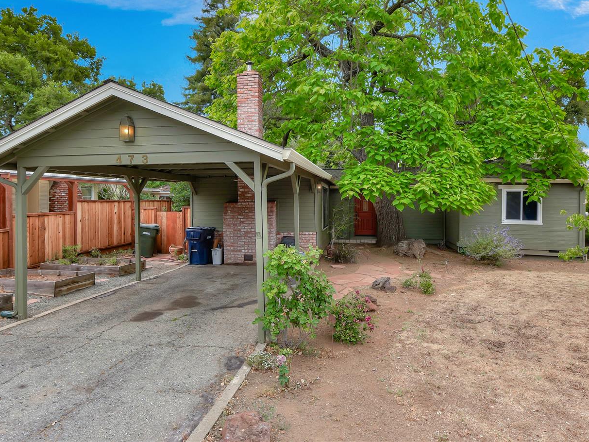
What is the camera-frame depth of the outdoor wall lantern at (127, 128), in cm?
533.2
